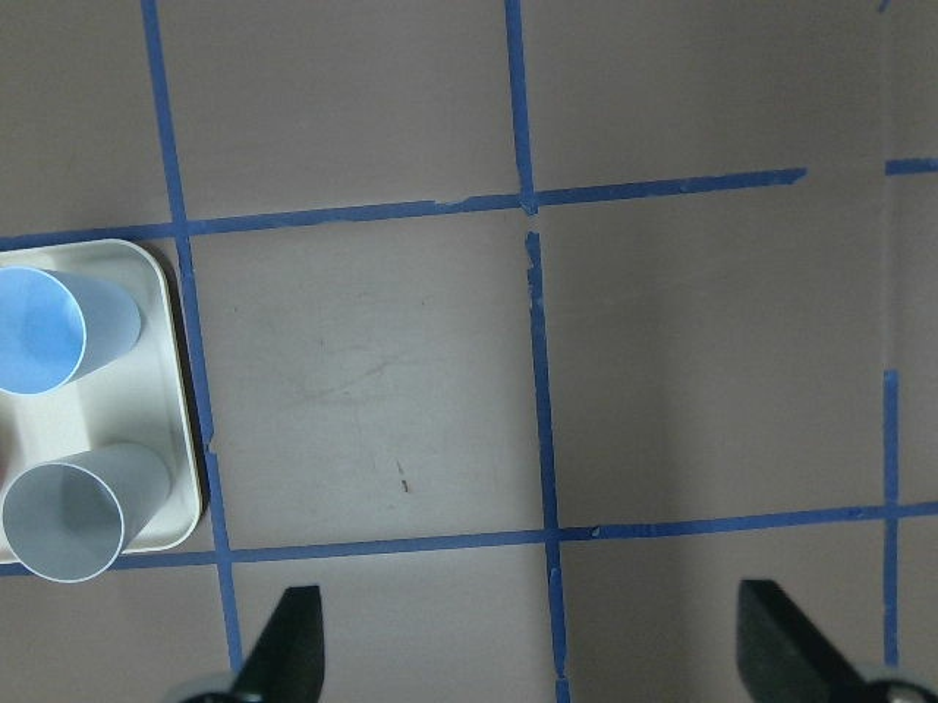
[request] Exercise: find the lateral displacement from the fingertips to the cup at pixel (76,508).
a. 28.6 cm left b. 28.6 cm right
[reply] a.
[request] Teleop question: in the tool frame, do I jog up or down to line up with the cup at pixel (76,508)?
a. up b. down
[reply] b.
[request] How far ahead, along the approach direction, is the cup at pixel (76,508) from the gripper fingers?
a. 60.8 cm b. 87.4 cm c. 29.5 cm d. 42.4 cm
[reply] c.
